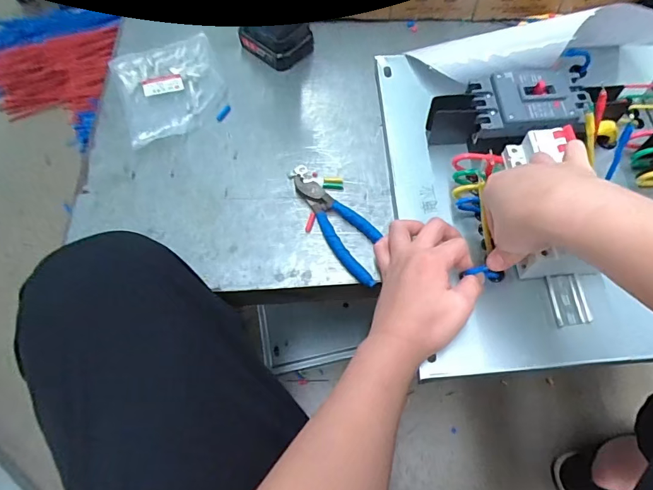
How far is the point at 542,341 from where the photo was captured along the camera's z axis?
16.63 inches

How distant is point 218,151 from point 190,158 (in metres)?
0.035

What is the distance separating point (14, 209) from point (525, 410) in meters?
1.186

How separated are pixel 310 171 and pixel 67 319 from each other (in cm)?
30.7

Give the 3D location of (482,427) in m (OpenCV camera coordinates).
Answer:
(0.287, 0.336, 0.781)

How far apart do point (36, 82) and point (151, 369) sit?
1.225m

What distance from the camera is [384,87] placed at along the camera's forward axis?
0.590m

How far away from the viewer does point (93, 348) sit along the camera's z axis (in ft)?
1.036

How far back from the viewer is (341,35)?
2.147 ft

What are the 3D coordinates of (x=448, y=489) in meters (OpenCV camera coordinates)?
(0.213, 0.424, 0.745)

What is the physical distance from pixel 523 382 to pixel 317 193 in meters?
0.594

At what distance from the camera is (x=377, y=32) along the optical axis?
2.162ft

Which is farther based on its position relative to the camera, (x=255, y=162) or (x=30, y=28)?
(x=30, y=28)

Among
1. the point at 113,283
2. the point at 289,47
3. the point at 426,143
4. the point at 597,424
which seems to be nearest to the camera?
the point at 113,283

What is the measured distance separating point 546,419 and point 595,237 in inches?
26.56

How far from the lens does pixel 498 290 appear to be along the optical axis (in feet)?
1.481

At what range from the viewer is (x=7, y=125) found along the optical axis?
3.827 feet

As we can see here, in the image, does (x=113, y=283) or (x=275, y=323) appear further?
(x=275, y=323)

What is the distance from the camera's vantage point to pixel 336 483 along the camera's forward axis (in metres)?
0.266

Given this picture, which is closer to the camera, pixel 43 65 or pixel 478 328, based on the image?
pixel 478 328

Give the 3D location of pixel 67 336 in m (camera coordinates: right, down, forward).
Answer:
(-0.179, 0.063, 0.316)

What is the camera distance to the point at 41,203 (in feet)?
3.523

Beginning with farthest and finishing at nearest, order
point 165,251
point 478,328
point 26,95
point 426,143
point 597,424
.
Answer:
point 26,95 → point 597,424 → point 426,143 → point 478,328 → point 165,251
